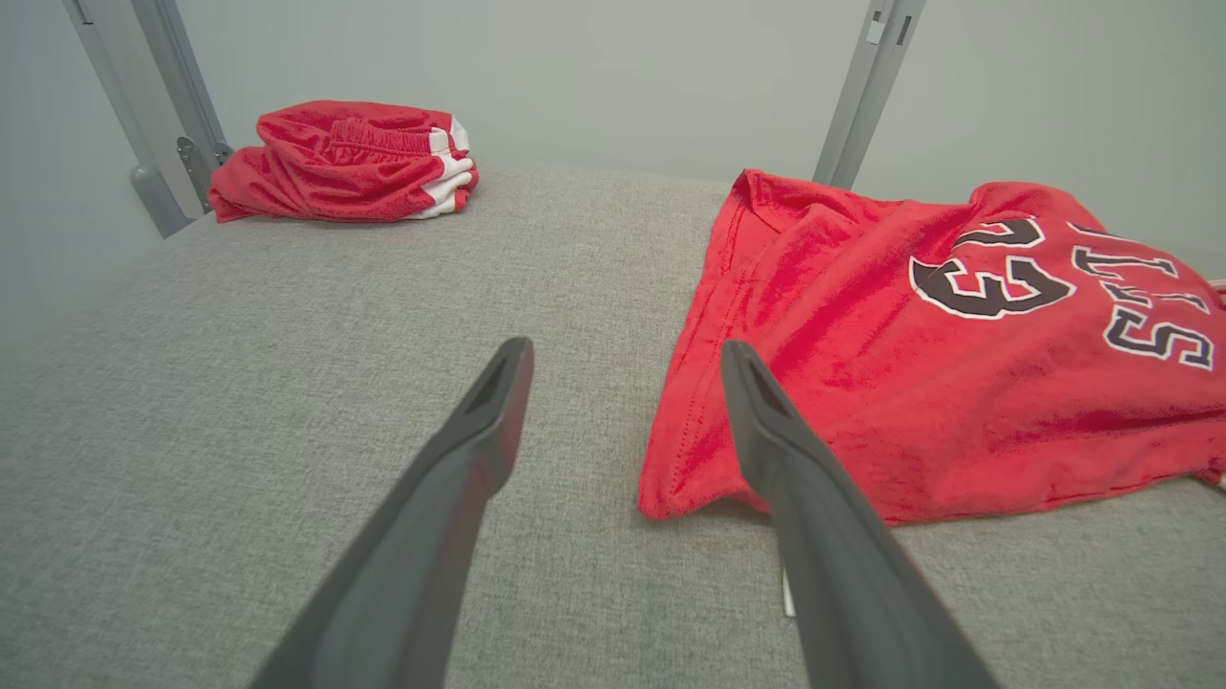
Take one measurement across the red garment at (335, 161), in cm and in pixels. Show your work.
Actual size: about 17.4 cm
Endpoints: (228, 161), (472, 161)
Apparent size = 472 - 228 = 244 px
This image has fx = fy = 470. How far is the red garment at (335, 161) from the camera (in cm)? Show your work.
Distance from the camera = focal length * actual size / apparent size = 470 * 17.4 / 244 = 33.5 cm
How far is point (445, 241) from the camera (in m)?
0.30
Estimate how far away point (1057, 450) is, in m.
0.19
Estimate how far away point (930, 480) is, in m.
0.17
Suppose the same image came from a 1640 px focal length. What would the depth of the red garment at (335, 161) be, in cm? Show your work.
Distance from the camera = focal length * actual size / apparent size = 1640 * 17.4 / 244 = 117.0 cm
